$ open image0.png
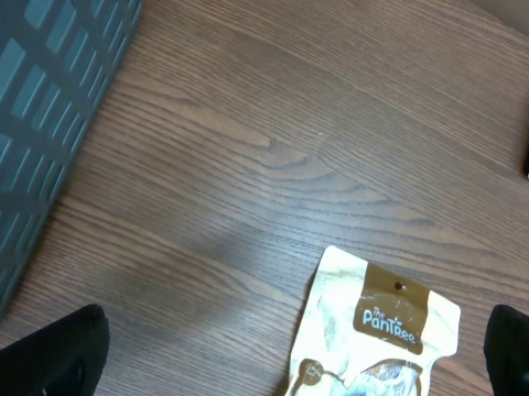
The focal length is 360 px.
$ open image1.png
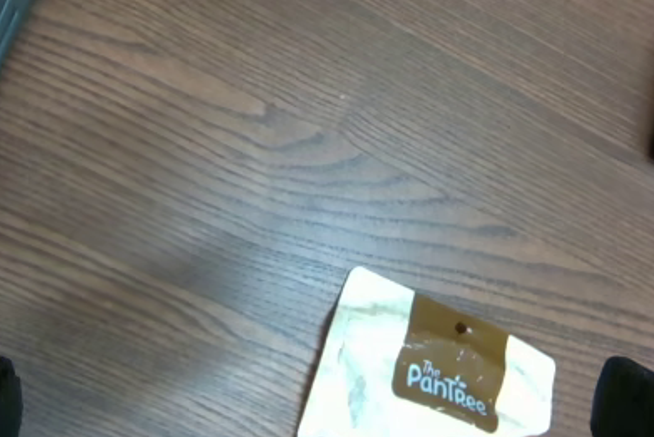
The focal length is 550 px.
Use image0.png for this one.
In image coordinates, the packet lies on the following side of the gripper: right.
